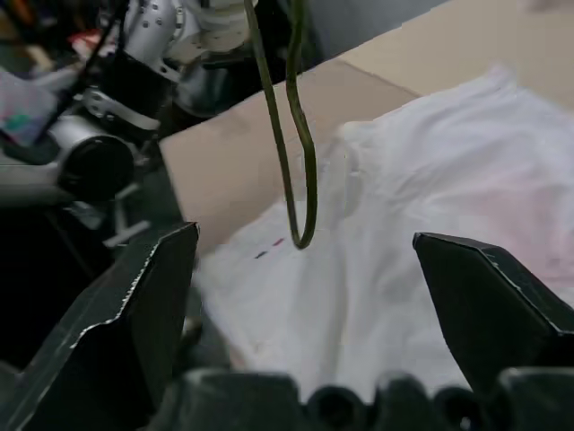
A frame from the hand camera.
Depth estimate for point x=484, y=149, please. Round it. Looks like 39 cm.
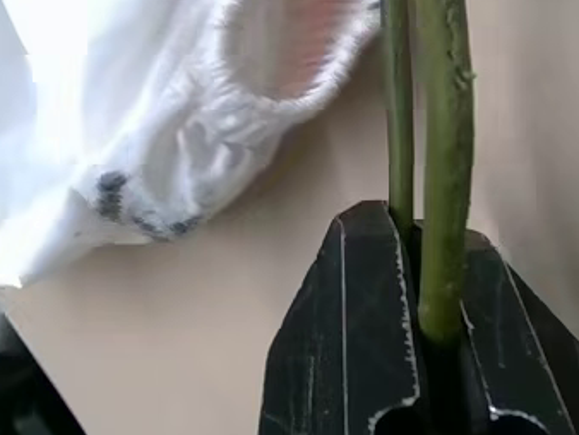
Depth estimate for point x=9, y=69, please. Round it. Looks like 20 cm.
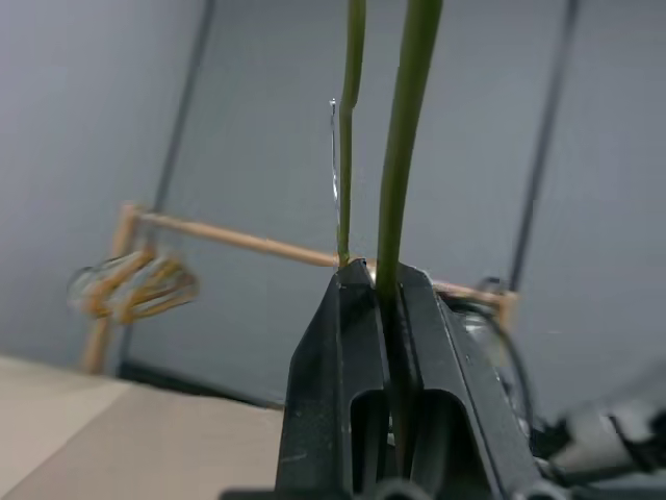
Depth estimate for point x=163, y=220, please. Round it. Looks like 81 cm.
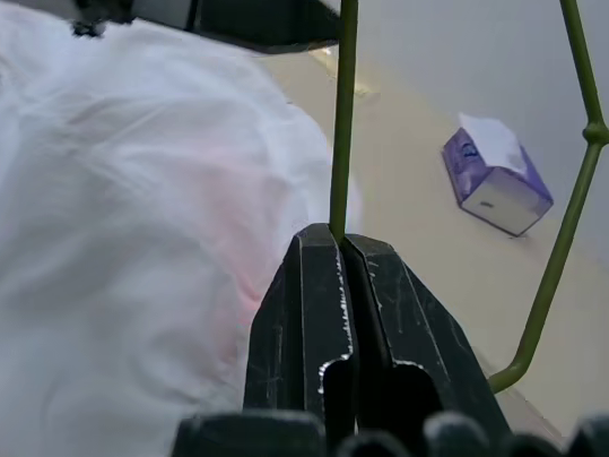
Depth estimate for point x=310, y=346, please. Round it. Looks like 6 cm.
